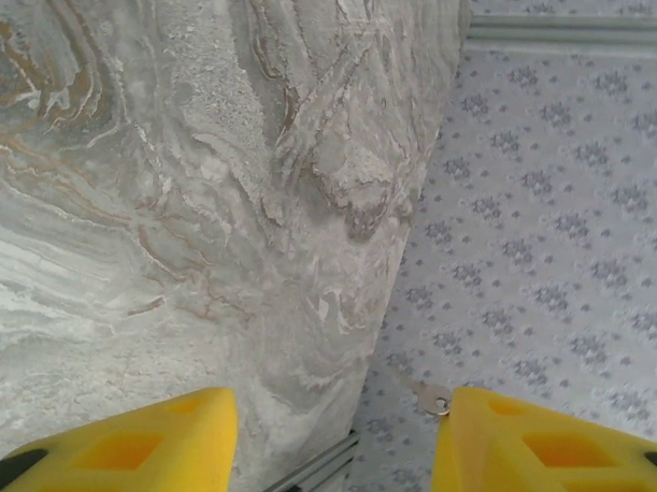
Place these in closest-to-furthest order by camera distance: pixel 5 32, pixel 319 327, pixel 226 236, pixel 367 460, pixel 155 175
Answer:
pixel 5 32
pixel 155 175
pixel 226 236
pixel 319 327
pixel 367 460

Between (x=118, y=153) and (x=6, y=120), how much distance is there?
5.0 cm

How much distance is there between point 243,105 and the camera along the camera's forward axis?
0.912 feet

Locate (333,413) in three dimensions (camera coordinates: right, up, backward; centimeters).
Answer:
(0.8, -23.4, -58.7)

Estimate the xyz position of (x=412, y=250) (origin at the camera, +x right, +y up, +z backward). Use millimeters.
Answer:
(140, -8, -706)

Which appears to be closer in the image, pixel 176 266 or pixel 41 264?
pixel 41 264

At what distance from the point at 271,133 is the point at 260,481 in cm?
36.3

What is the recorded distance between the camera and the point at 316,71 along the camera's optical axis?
0.342 metres

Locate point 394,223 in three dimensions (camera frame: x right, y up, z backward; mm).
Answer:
(94, 32, -608)

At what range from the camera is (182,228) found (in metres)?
0.259

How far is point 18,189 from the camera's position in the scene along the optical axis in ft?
0.570

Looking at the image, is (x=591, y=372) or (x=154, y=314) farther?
(x=591, y=372)

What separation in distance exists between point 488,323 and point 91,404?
55.6 cm

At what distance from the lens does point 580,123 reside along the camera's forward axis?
2.145ft

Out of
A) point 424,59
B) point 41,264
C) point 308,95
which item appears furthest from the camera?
point 424,59

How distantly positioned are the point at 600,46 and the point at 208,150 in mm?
688

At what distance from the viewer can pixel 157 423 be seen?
72mm

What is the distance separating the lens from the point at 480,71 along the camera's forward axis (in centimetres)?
73.2

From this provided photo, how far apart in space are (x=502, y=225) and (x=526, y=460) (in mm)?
656

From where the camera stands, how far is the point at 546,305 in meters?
0.616

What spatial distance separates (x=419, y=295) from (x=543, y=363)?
0.664ft

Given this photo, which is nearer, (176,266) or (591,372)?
(176,266)

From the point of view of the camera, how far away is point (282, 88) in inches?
12.15
